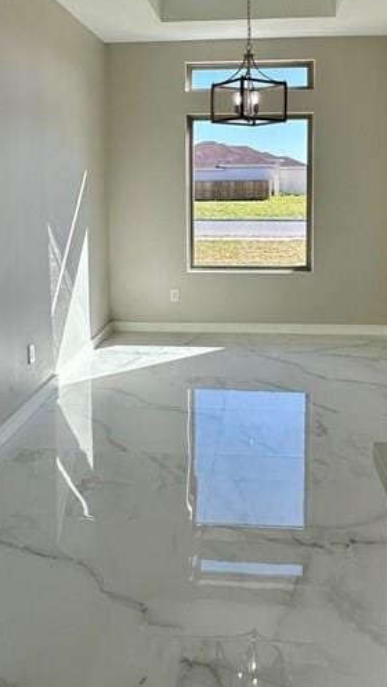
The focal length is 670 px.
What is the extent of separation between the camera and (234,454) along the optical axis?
365cm

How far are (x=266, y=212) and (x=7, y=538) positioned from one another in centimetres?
404

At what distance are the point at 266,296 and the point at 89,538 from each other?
3.75 meters

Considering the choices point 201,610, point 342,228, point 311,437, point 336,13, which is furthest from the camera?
point 342,228

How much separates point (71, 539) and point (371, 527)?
122 centimetres

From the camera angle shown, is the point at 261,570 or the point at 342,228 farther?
the point at 342,228

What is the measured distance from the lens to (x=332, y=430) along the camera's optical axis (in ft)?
12.9

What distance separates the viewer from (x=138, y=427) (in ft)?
13.2

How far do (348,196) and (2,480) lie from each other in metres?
3.92

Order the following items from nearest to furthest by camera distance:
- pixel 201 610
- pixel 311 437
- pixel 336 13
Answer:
pixel 201 610
pixel 311 437
pixel 336 13

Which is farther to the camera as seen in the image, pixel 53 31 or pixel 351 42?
pixel 351 42

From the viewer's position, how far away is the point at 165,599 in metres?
2.46

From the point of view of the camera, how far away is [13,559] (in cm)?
274

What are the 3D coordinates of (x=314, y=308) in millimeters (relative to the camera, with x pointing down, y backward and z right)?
(-342, -6186, 1121)

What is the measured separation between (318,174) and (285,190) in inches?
13.3

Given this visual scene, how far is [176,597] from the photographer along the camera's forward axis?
247cm

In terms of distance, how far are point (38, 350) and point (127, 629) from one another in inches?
93.5

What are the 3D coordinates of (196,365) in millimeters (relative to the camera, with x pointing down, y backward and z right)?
(142, -5252, 31)

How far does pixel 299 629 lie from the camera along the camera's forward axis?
232 centimetres

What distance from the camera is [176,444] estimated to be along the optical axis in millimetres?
3776

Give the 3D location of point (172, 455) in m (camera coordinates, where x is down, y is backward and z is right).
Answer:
(0.55, -3.63, -0.11)

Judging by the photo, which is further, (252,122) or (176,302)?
(176,302)

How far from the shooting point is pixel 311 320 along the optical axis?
6.21 m
